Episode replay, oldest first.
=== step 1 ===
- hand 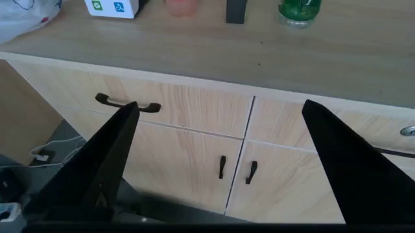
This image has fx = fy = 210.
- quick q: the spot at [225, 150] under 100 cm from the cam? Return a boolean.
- true
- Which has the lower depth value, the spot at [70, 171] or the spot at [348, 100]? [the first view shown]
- the spot at [70, 171]
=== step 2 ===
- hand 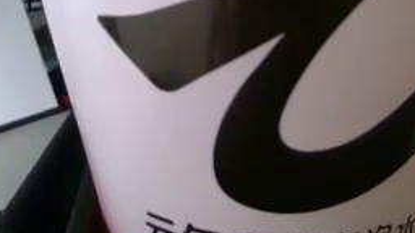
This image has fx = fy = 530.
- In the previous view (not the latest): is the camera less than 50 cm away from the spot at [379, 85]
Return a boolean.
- true
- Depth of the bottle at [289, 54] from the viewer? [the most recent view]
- about 5.7 cm
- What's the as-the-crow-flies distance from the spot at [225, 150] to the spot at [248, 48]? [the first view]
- about 24.3 cm
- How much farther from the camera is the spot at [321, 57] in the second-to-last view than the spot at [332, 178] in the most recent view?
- 27.7 cm
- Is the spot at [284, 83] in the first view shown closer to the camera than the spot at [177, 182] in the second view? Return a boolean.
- false
